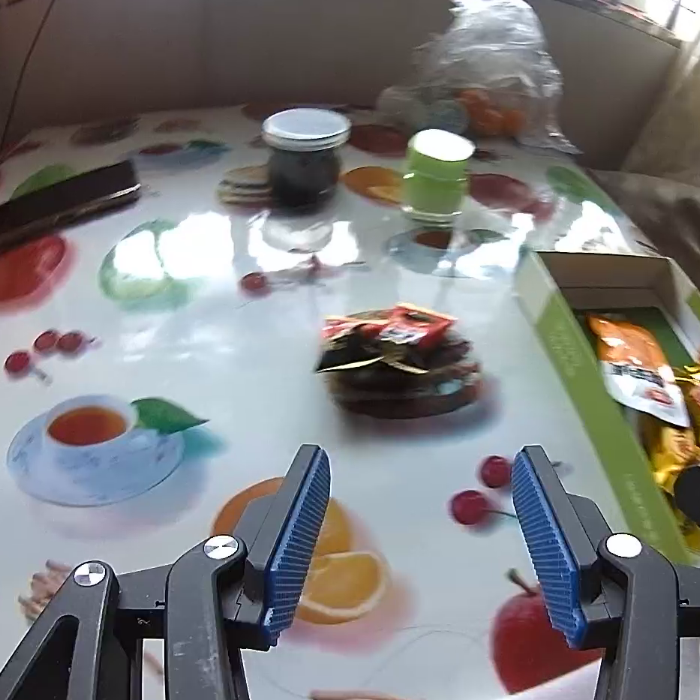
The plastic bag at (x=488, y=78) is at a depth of 18.0 in.
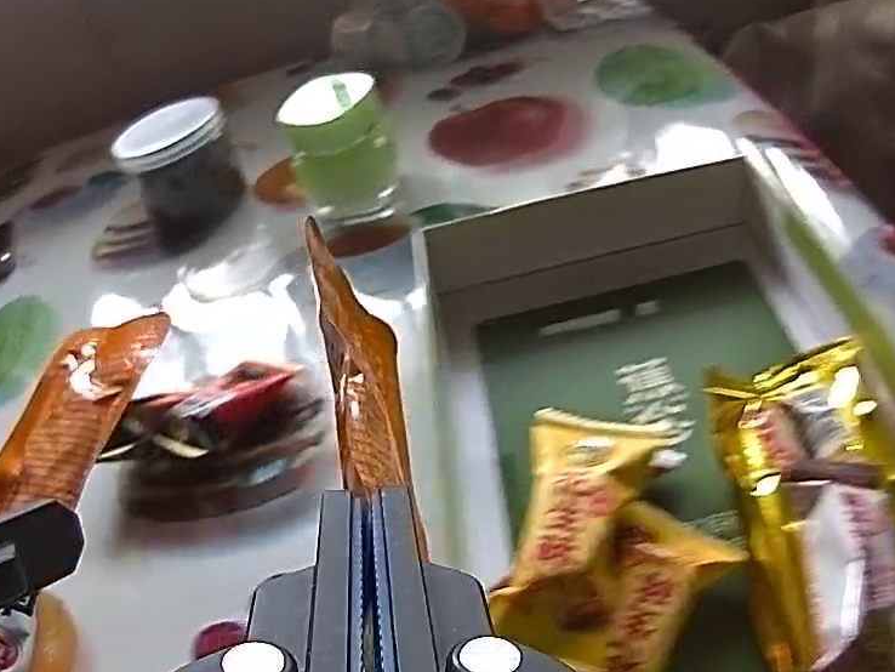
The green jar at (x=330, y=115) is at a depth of 14.5 in.
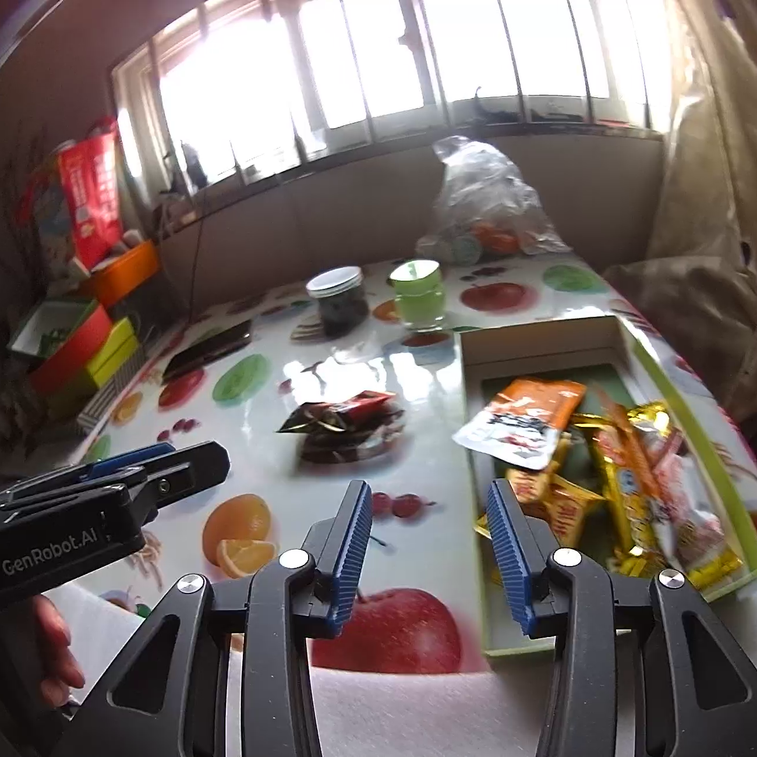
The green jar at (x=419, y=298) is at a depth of 14.6 in.
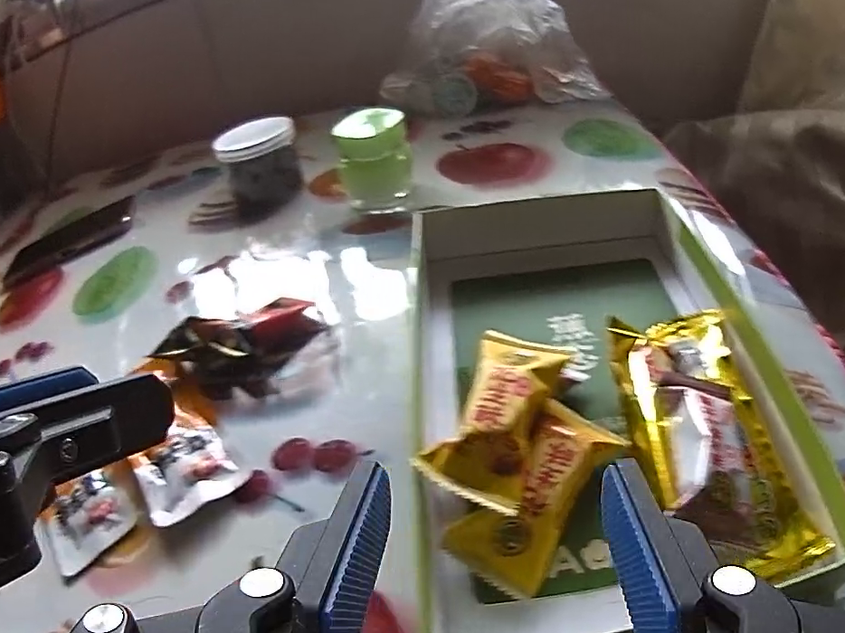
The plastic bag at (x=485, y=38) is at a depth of 19.1 in.
